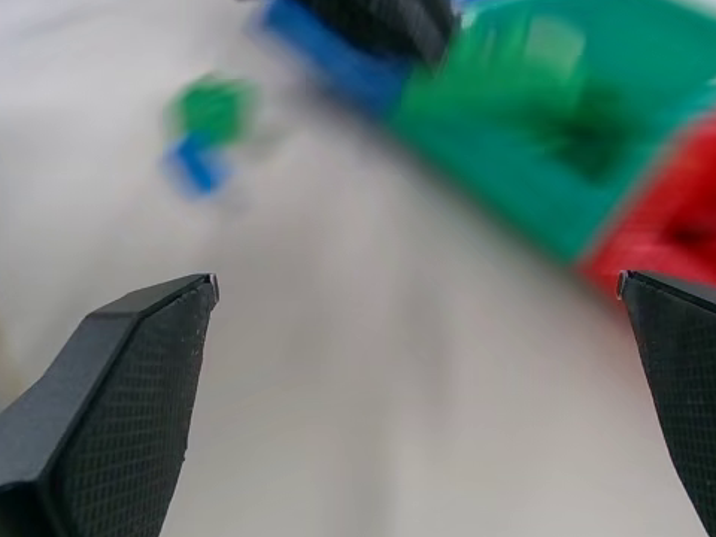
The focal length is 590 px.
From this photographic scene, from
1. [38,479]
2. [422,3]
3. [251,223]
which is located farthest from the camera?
[251,223]

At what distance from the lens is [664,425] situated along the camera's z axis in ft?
0.284

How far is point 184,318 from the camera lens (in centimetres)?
8.9

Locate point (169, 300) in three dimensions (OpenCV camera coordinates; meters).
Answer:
(-0.026, 0.004, 0.085)

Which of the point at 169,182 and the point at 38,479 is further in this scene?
the point at 169,182

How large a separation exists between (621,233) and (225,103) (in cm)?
19.6

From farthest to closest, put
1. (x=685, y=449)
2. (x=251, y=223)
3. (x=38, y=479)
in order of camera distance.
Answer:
1. (x=251, y=223)
2. (x=685, y=449)
3. (x=38, y=479)

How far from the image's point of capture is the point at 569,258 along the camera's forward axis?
0.235 m

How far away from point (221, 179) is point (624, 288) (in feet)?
0.772

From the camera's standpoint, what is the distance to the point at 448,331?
0.778 ft

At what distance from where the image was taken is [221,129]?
0.300 metres

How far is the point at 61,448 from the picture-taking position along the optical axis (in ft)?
0.193

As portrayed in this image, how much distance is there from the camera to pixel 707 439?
0.074 meters

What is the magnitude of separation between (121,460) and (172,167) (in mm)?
254

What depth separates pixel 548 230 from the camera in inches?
9.44

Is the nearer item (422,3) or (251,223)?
(422,3)

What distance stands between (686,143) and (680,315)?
6.41 inches

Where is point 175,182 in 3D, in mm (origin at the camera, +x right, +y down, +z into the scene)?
(-90, -43, 295)

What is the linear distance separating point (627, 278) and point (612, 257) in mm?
135

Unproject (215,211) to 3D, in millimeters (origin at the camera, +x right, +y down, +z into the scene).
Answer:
(-68, -28, 286)

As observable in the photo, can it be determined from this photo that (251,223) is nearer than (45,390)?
No

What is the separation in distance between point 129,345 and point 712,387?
7.3 cm

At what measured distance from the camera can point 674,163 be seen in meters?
0.213
